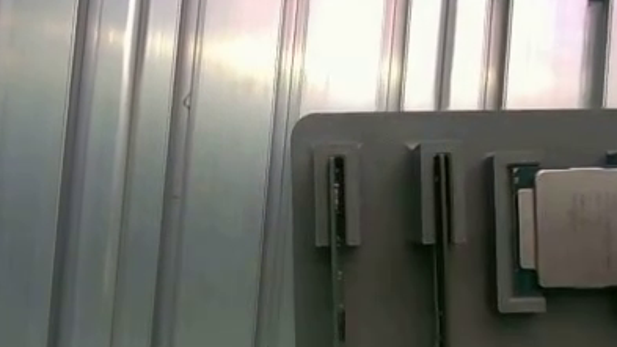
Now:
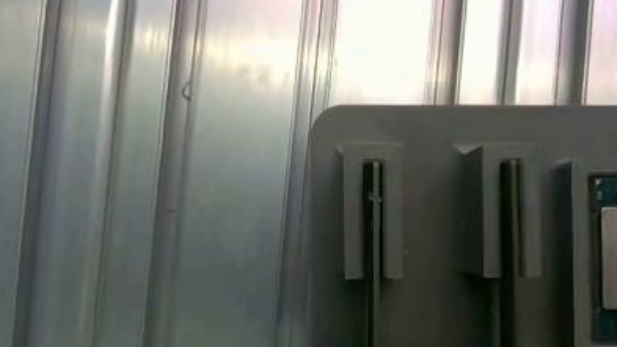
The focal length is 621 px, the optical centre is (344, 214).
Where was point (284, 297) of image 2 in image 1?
[267, 264]
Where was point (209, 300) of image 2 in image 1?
[207, 267]
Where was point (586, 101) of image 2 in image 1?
[506, 105]
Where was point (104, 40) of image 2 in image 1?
[121, 60]
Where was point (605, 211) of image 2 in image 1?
[521, 192]
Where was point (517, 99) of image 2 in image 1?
[451, 103]
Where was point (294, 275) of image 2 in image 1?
[275, 246]
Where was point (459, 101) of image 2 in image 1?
[405, 106]
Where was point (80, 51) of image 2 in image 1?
[103, 69]
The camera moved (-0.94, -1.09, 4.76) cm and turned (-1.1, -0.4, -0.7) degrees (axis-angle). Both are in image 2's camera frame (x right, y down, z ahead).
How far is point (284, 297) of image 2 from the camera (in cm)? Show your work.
Match in image 1: (267, 264)
Lens distortion: small
Without the rotation = (267, 264) rotated by (1.1, 0.4, 0.7) degrees = (271, 251)
Disparity in y = 251 - 297 = -46 px
Pixels from centre = 251 - 214 = 37 px
Depth = (focal length · move down - pixels from centre · move ahead) / disparity = (621 · (-1.09) - 37 · 4.76) / (-46) = (-676.89 - 176.12) / (-46) = -853.01 / (-46) = 18.5 cm
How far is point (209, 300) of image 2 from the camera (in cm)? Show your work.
Match in image 1: (207, 267)
Lens distortion: small
Without the rotation = (207, 267) rotated by (1.1, 0.4, 0.7) degrees = (211, 253)
Disparity in y = 253 - 300 = -47 px
Pixels from centre = 253 - 214 = 39 px
Depth = (focal length · move down - pixels from centre · move ahead) / disparity = (621 · (-1.09) - 39 · 4.76) / (-47) = (-676.89 - 185.64) / (-47) = -862.53 / (-47) = 18.4 cm
